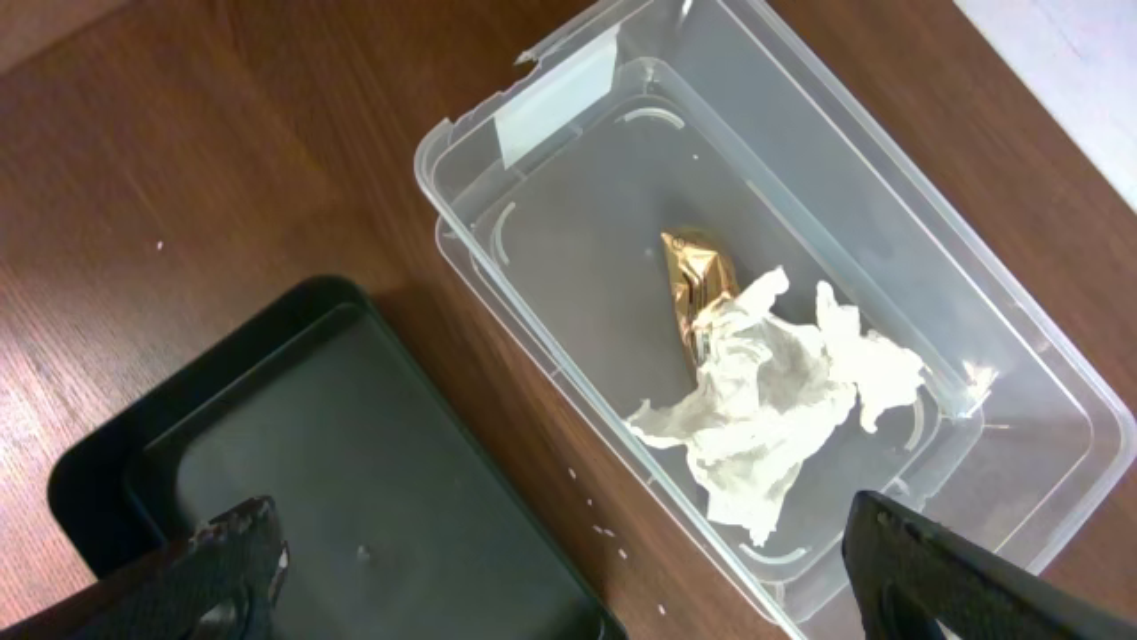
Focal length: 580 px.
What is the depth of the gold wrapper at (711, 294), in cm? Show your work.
Physical size ≈ 3.7 cm
Edge pixels: (674, 301), (737, 290)
Size in the image = √((737 − 674)² + (301 − 290)²) = 64 px
Distance from the camera = focal length × physical size ÷ size in the image = 580 × 3.7 ÷ 64 = 33.5 cm
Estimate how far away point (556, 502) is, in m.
0.341
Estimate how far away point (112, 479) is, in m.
0.320
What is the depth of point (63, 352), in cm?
33.4
